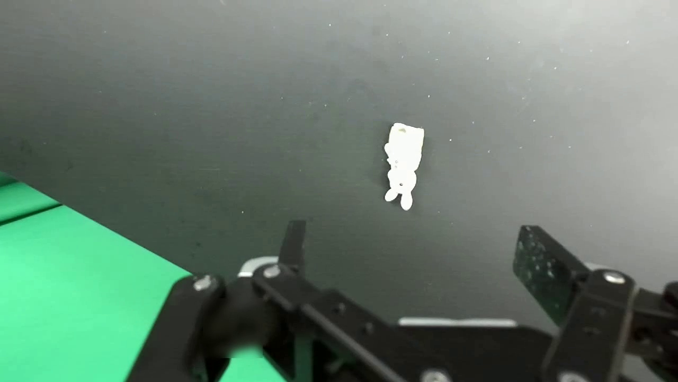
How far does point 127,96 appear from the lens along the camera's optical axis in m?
0.497

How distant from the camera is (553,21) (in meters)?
0.401

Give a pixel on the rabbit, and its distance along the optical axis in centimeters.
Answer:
(405, 154), 46.0 centimeters

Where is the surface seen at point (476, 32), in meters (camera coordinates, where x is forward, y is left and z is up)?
(0.414, -0.145, 0.171)

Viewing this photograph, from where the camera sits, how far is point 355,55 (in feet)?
1.444

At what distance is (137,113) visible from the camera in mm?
502

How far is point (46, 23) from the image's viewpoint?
0.484 metres

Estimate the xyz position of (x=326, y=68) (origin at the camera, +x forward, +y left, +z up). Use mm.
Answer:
(449, 17, 144)

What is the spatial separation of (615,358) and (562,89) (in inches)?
16.38

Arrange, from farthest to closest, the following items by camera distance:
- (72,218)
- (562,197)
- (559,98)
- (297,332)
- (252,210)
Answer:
(72,218)
(252,210)
(562,197)
(559,98)
(297,332)

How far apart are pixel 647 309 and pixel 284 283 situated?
0.341 ft

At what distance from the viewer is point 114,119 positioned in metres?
0.509

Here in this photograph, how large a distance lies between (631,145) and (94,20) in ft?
2.096

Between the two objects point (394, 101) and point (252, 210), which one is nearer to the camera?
point (394, 101)

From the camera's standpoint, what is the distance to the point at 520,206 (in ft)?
1.524

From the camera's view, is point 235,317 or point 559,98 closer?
point 235,317

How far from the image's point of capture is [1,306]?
2.039 feet

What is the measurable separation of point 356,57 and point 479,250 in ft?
0.916
